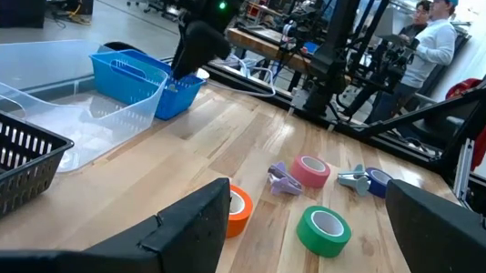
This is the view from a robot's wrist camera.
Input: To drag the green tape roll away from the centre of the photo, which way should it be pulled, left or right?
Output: right
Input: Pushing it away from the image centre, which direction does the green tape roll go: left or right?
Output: right
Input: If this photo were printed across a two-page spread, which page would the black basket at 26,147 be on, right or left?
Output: left
